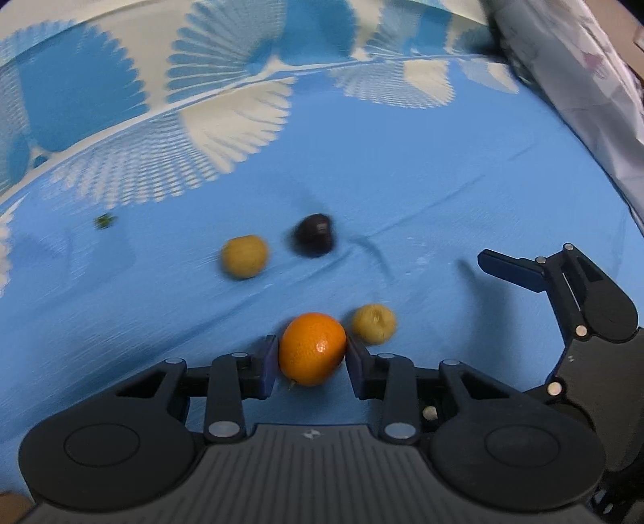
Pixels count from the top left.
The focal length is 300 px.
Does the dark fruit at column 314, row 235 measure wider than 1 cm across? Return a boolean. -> true
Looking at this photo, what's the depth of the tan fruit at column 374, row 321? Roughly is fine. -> 16 cm
